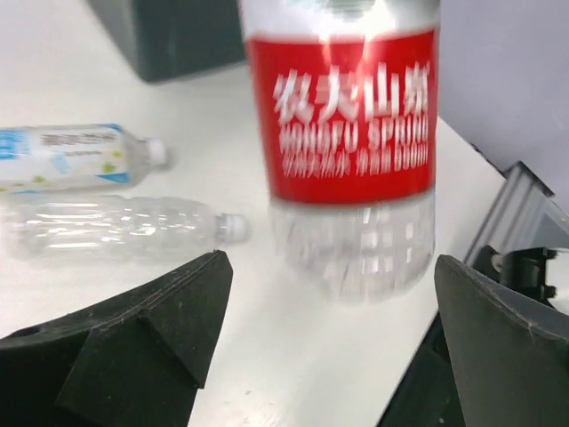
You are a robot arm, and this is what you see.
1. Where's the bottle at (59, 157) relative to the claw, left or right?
Left.
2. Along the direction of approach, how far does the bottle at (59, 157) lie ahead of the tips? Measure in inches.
~7.4 inches.
